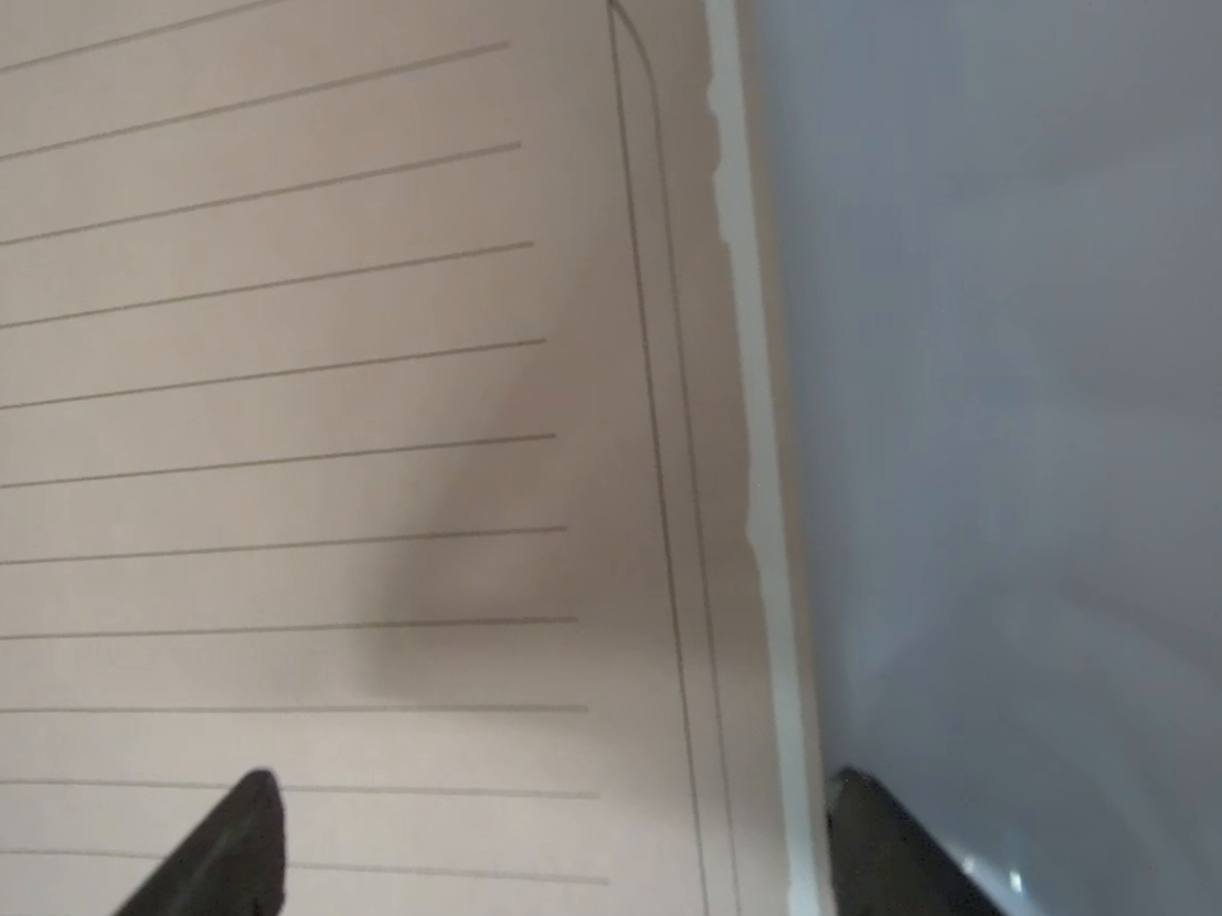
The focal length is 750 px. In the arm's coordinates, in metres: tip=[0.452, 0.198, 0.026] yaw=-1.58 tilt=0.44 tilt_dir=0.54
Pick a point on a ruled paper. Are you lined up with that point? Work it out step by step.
Ruled paper: at (204, 342)
Where the gripper would land: (569, 770)
Offset right in the image ≈ -0.055 m
Offset up in the image ≈ 0.055 m
Image right, in the arm's axes = (cos(yaw), sin(yaw)) = (cos(-1.58), sin(-1.58)) = (-0.009, -1.000)
Image up, in the arm's axes = (-sin(yaw), cos(yaw)) = (1.000, -0.009)
Move = offset right * image right + offset up * image up = -0.055 * (-0.009, -1.000) + 0.055 * (1.000, -0.009) = (0.055, 0.055) m
New position = tip + move = (0.452, 0.198) + (0.055, 0.055) = (0.507, 0.253) m
Length of the move = sqrt(0.055^2 + 0.055^2) = 0.078 m
Lined up (within 0.02 m)? 0.078 >= 0.02, so no
